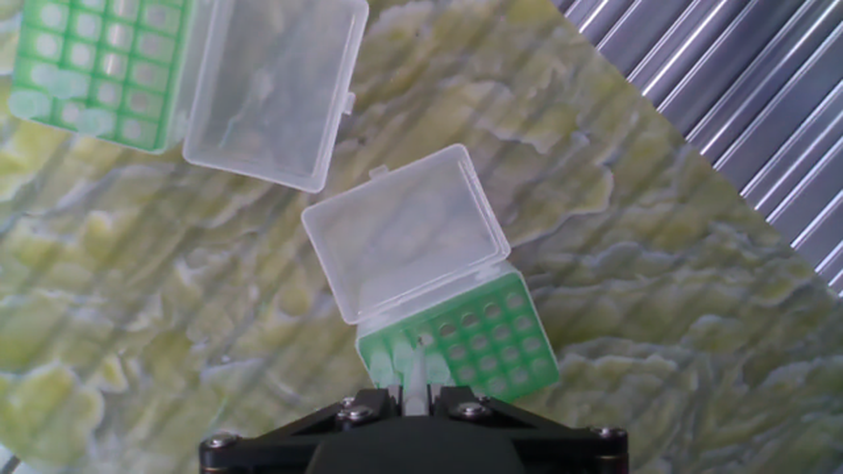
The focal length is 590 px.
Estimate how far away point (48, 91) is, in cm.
34.2
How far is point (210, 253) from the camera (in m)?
0.514
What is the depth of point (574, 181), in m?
0.537
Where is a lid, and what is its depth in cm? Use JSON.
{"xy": [273, 98], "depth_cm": 48.9}
